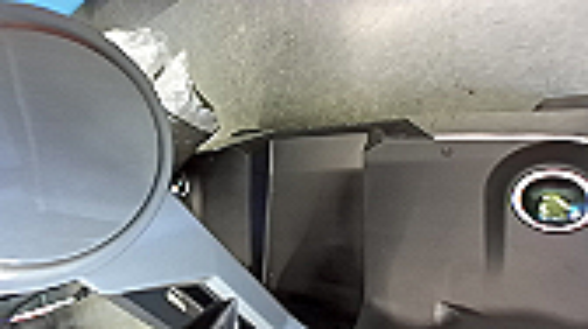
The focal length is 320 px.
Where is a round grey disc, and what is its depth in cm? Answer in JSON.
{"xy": [82, 145], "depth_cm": 17.8}
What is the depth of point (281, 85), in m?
0.757
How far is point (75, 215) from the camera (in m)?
0.177
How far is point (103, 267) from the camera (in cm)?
20.9
